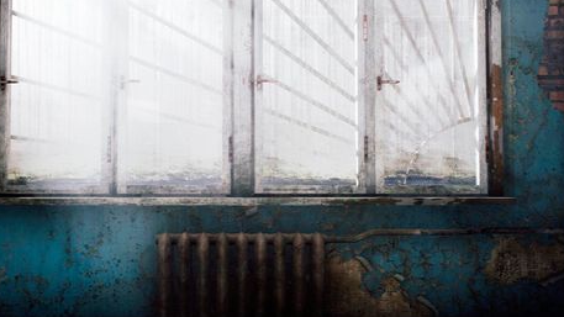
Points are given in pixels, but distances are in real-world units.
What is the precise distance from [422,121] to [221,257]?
1.49 m

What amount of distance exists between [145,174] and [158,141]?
23 centimetres

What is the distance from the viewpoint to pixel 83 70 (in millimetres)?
2558

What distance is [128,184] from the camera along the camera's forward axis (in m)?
2.55

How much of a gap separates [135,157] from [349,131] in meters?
1.36

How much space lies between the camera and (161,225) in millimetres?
2446

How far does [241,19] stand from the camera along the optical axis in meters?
2.64

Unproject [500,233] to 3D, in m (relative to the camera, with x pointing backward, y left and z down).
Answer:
(-2.58, -1.28, 0.45)

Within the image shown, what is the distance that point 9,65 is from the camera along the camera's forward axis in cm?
252

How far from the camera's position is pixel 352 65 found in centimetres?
273

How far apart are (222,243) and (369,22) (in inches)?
64.5

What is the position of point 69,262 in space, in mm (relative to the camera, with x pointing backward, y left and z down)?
(-2385, 1253, 611)

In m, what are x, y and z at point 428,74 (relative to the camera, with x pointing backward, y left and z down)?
(-2.74, -0.91, -0.52)

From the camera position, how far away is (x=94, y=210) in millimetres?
2414

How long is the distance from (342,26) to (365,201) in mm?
1114

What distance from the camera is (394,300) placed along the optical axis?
252 cm

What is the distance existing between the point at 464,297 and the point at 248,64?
6.24 ft

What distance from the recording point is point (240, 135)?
2.61m
